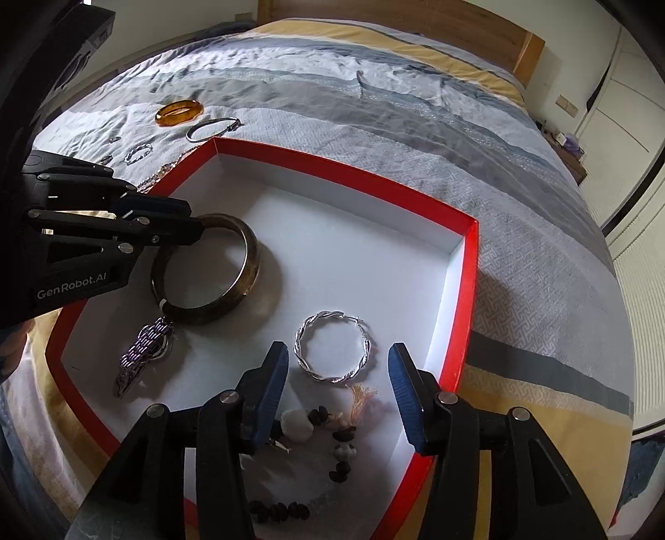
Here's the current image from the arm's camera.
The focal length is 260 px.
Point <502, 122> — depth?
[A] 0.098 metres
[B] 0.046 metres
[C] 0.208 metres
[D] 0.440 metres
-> D
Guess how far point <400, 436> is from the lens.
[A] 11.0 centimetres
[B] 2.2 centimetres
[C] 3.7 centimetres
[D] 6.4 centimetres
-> A
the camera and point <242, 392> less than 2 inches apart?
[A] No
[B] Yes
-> A
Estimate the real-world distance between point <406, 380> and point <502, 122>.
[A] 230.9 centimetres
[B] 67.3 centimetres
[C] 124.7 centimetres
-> B
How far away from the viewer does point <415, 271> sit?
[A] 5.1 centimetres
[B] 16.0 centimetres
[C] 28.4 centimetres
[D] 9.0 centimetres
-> B
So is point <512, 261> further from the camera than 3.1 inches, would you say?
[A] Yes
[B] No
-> A
